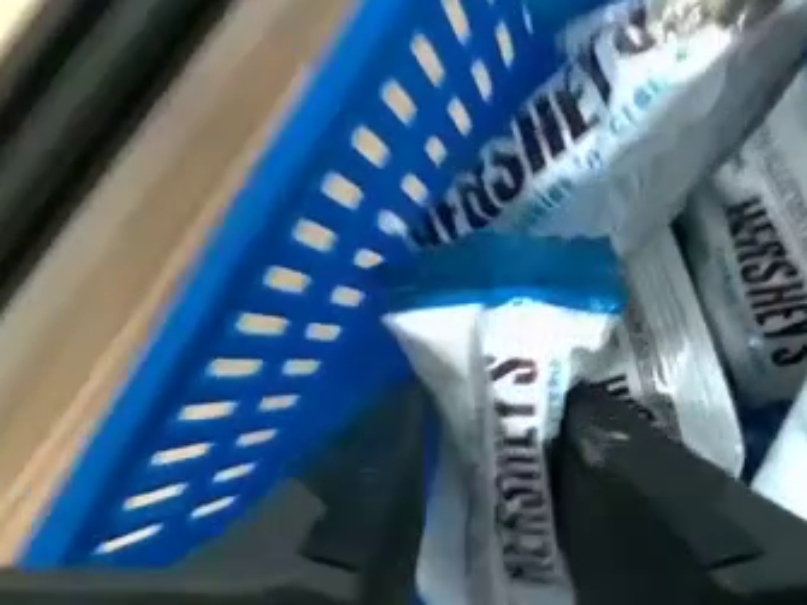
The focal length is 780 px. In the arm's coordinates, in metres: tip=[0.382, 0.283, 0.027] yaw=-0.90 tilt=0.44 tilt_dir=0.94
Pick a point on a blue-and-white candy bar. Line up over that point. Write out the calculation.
Blue-and-white candy bar: at (507, 442)
Going straight down, the gripper lands at: (493, 417)
Offset right in the image ≈ 0.002 m
Offset up in the image ≈ -0.002 m
Image right, in the arm's axes = (cos(yaw), sin(yaw)) = (cos(-0.90), sin(-0.90)) = (0.622, -0.783)
Image up, in the arm's axes = (-sin(yaw), cos(yaw)) = (0.783, 0.622)
Move = offset right × image right + offset up × image up = 0.002 × (0.622, -0.783) + (-0.002) × (0.783, 0.622) = (0.000, -0.003) m
New position = tip + move = (0.382, 0.283) + (0.000, -0.003) = (0.382, 0.280) m
Distance to move = √(0.000² + (-0.003)²) = 0.003 m
Lined up before moving (within 0.02 m)? 0.003 < 0.02, so yes
